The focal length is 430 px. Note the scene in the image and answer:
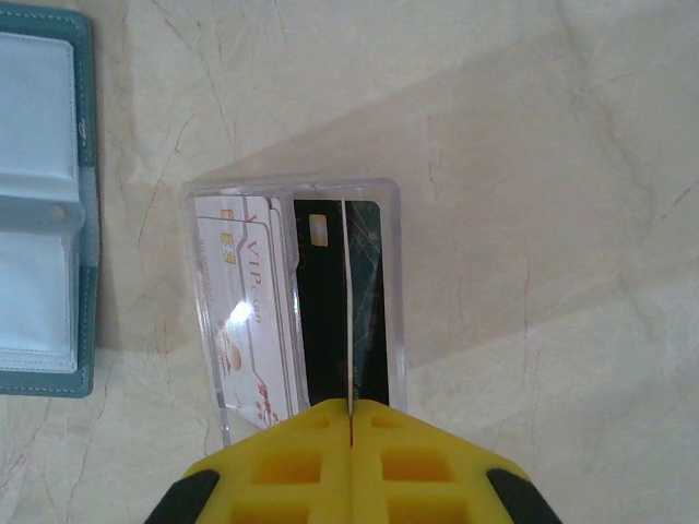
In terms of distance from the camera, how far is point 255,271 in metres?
0.147

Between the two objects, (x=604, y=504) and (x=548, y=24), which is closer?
(x=548, y=24)

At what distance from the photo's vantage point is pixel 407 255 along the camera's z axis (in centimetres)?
19.2

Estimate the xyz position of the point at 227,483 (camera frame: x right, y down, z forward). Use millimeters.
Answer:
(-17, 31, 60)

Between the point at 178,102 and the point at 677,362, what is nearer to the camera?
the point at 178,102

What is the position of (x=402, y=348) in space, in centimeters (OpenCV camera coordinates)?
(2.7, 4.0, 20.2)

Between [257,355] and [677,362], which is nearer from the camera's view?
[257,355]

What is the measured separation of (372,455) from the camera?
2.65 inches

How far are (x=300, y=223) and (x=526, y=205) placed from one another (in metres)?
0.110

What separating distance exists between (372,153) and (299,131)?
3.2 cm

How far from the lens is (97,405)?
203mm

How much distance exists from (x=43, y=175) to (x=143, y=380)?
99mm

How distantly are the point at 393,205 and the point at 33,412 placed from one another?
195 millimetres

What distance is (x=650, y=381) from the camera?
21.2cm

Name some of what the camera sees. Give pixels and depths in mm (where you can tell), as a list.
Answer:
- black card (322, 317): 139 mm
- clear tray (293, 188)
- whitish-pink card (246, 317): 157 mm
- thin credit card (347, 305): 134 mm

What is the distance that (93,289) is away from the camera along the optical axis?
18.4cm

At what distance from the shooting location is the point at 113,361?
198 mm

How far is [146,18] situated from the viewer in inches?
6.54
